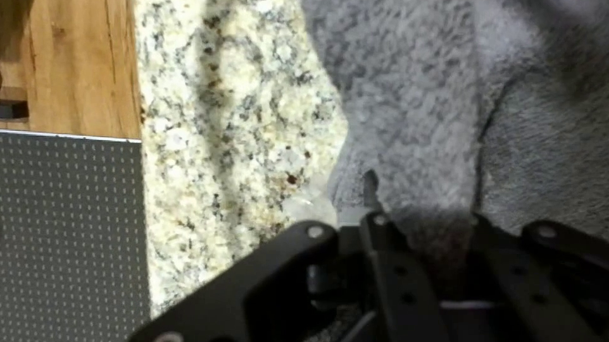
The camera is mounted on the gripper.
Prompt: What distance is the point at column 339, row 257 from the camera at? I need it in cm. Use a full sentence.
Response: Relative to the camera, the point at column 339, row 257 sits at a depth of 12.1 cm.

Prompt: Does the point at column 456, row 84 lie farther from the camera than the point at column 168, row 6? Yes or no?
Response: no

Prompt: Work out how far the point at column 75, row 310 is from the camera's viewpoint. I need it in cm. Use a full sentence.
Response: The camera sees the point at column 75, row 310 at a depth of 135.7 cm.

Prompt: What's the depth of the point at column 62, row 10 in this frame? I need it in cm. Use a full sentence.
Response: By my estimate, the point at column 62, row 10 is 110.5 cm from the camera.

